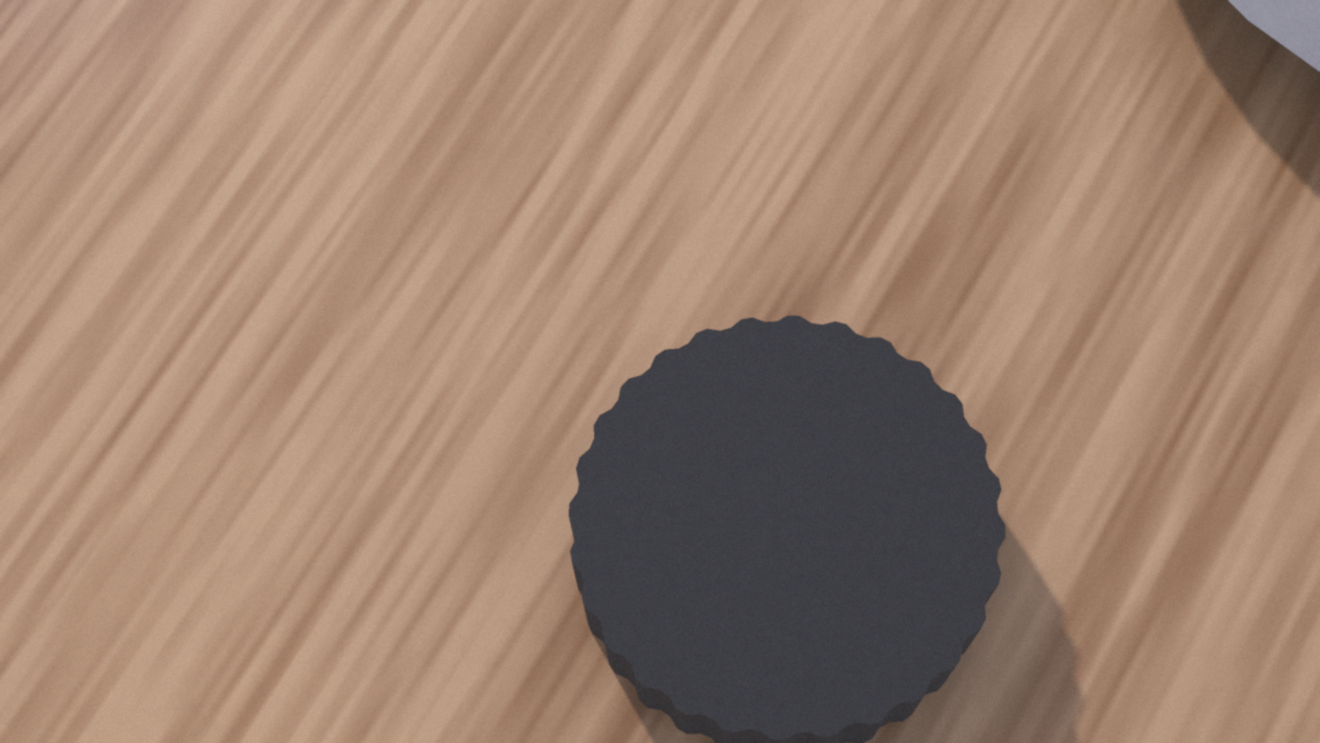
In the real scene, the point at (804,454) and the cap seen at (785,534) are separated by 11 mm, point to point.
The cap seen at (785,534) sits 267 mm from the camera.
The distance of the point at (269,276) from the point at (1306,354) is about 150 mm.
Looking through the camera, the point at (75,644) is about 280 mm away.
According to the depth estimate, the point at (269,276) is 297 mm from the camera.
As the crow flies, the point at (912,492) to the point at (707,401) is 30 mm.
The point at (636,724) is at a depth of 275 mm.
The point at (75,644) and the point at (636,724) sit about 78 mm from each other.
